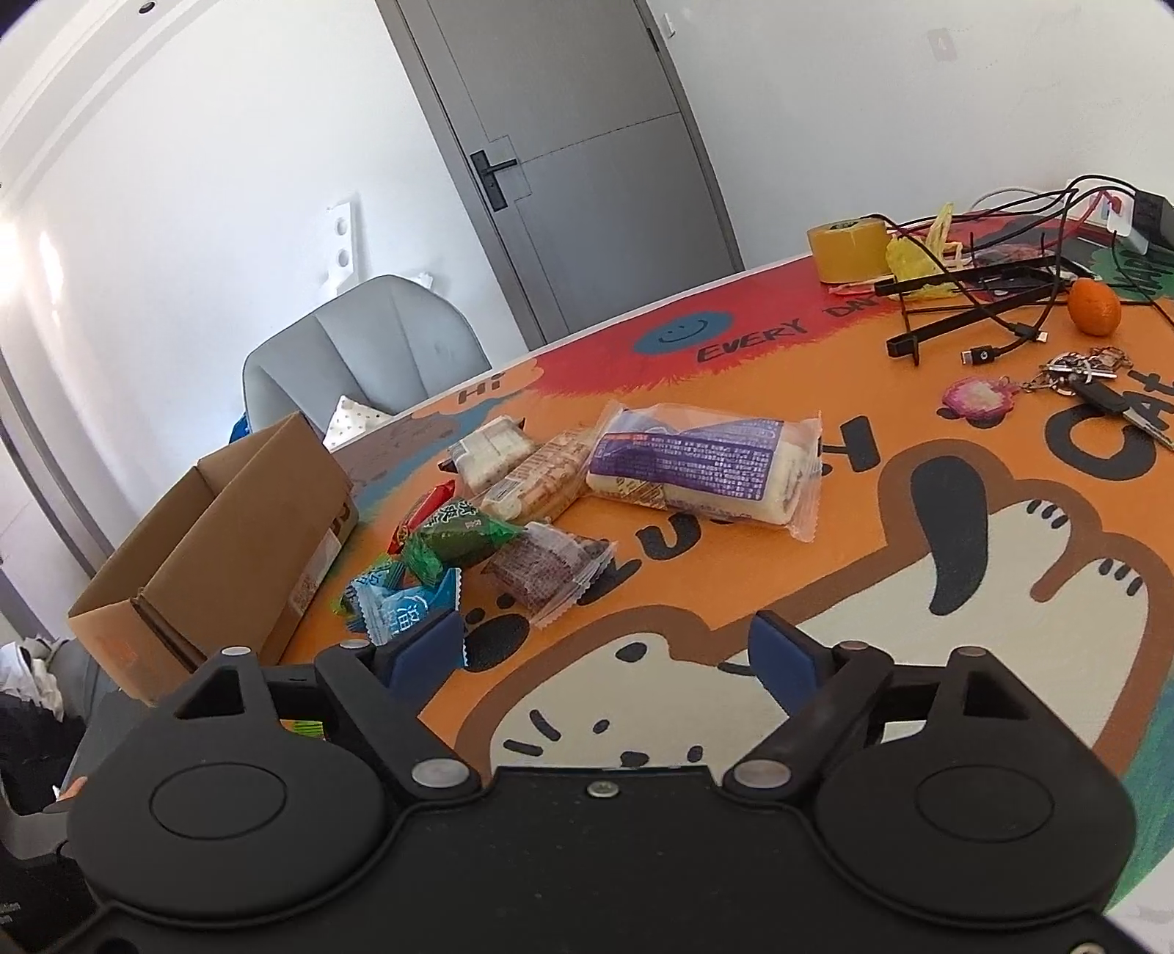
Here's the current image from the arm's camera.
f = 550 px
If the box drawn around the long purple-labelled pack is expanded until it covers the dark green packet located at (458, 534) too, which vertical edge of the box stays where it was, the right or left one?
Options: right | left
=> right
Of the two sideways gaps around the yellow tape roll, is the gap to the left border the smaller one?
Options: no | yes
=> no
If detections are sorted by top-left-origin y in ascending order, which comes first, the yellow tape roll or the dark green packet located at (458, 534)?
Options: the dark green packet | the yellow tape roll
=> the yellow tape roll
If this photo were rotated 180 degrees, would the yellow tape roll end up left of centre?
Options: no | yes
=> yes
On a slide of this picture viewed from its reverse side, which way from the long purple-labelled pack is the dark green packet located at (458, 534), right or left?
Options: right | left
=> right
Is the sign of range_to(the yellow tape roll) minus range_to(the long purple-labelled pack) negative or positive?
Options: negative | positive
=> positive
